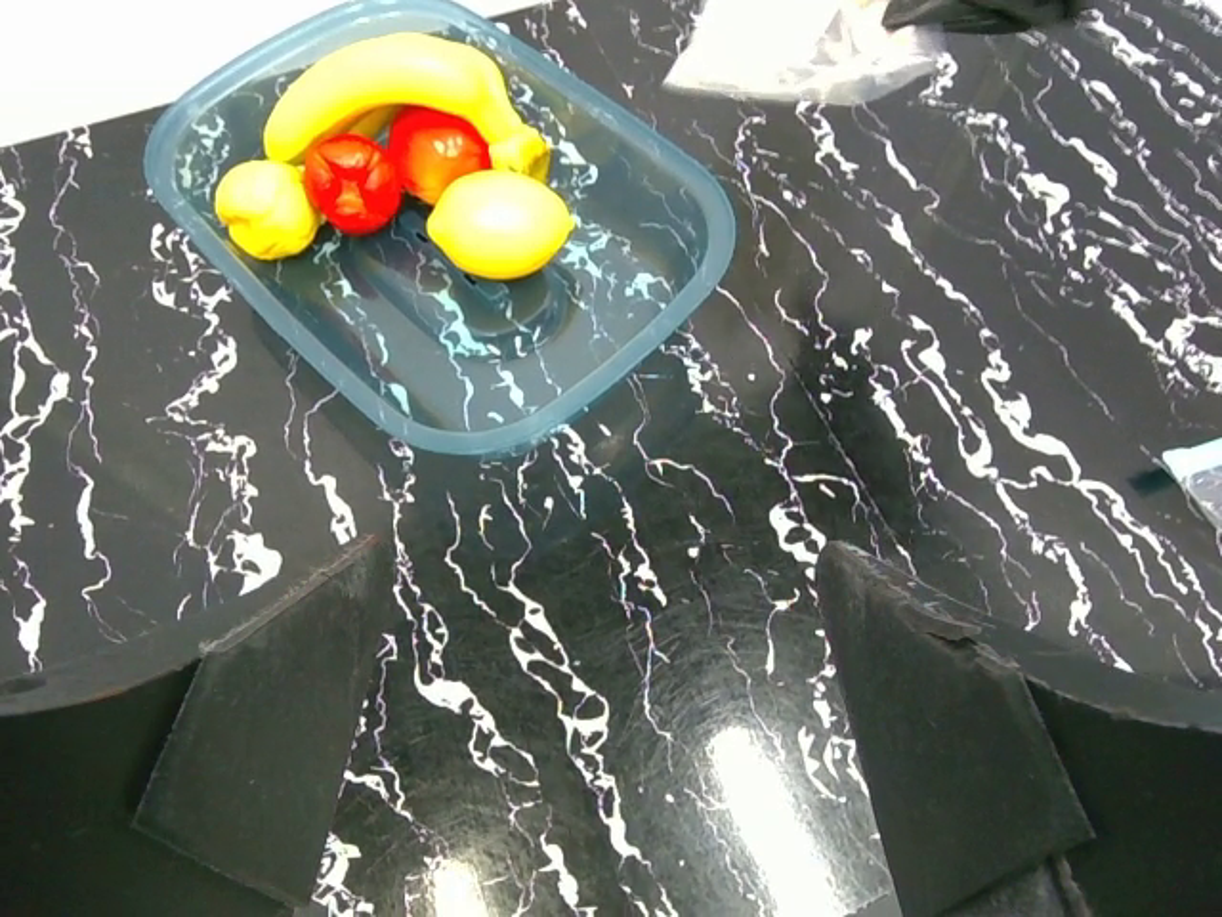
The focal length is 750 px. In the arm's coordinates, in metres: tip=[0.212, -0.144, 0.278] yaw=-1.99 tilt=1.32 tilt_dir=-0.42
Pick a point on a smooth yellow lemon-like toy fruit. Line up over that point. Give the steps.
Smooth yellow lemon-like toy fruit: at (499, 224)
Where the gripper would land: (607, 728)
Gap right in the picture: about -0.069 m
Gap up in the picture: about 0.283 m
Picture right, in the arm's axes = (cos(yaw), sin(yaw)) = (cos(-1.99), sin(-1.99)) = (-0.407, -0.913)
Picture up, in the arm's axes = (-sin(yaw), cos(yaw)) = (0.913, -0.407)
Move = gap right * picture right + gap up * picture up = -0.069 * (-0.407, -0.913) + 0.283 * (0.913, -0.407) = (0.286, -0.052) m
Goal = tip + move = (0.212, -0.144) + (0.286, -0.052) = (0.498, -0.196) m
Length of the move = sqrt(0.286^2 + (-0.052)^2) = 0.291 m
Lined up before moving (within 0.02 m)? 0.291 >= 0.02, so no
